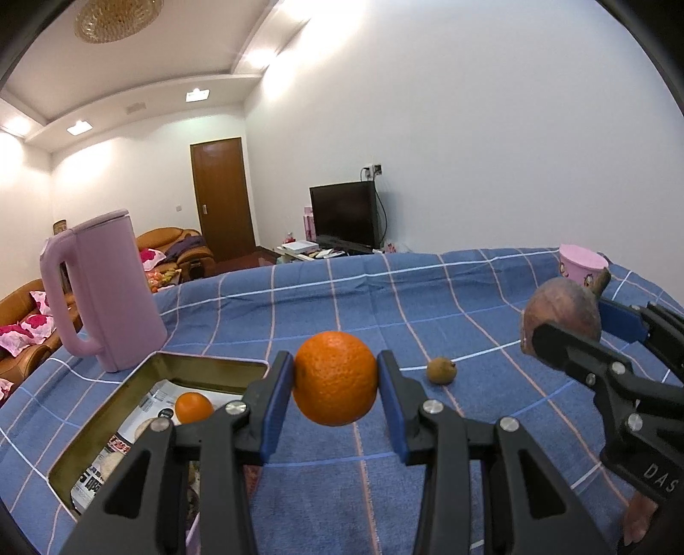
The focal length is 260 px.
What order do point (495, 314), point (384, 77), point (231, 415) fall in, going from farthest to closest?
point (384, 77) → point (495, 314) → point (231, 415)

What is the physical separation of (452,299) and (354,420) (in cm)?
30.8

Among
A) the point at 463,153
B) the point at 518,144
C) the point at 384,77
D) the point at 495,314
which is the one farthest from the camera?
the point at 384,77

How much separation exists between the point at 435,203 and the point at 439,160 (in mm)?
246

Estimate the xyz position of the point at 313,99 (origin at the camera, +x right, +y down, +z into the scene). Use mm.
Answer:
(-195, -1747, 1903)

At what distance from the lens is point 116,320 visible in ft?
0.864

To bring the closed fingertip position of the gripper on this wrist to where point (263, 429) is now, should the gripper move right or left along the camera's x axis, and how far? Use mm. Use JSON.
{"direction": "left", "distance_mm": 21}

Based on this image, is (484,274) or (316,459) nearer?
(316,459)

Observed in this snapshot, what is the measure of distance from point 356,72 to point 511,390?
6.676 feet

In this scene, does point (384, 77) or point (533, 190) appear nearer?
point (533, 190)

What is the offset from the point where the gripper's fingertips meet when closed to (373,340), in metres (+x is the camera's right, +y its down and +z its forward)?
(0.046, 0.024, 0.174)

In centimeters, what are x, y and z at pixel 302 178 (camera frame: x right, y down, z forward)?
(-32.3, -115.6, 247.5)

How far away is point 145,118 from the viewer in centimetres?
262.7

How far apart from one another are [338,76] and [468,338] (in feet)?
7.054

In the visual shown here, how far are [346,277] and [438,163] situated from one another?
117.4 cm

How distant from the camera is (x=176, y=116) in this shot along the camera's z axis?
2918mm

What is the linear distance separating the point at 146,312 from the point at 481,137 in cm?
136.8

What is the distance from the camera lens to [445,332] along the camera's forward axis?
11.90 inches

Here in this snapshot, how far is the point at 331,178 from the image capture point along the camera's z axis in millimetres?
2065

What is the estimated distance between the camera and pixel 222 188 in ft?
12.365

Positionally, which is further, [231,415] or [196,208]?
[196,208]

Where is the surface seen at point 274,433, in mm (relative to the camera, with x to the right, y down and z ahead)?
(-20, 46, 75)

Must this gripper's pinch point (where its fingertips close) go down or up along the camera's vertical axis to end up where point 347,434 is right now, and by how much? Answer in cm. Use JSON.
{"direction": "down", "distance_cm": 7.8}

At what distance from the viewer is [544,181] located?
74.6 cm

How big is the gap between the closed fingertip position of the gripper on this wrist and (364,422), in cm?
10.0

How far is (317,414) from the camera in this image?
104 mm

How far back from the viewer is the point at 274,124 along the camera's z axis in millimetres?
2672
